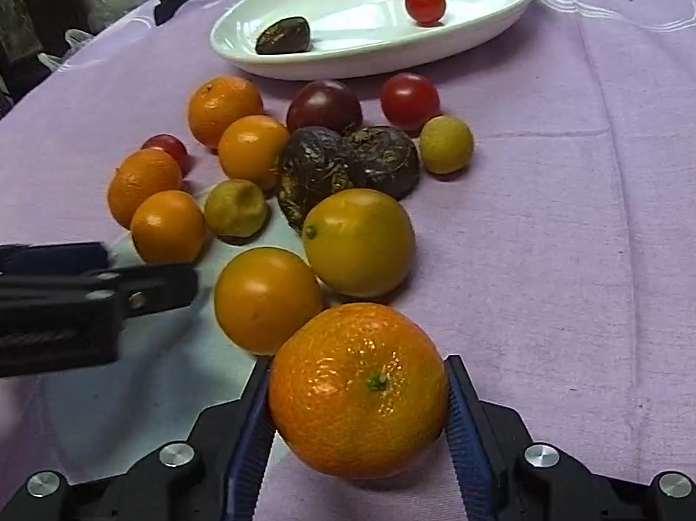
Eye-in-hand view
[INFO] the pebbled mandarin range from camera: 9.3 cm
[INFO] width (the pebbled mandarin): 4.1 cm
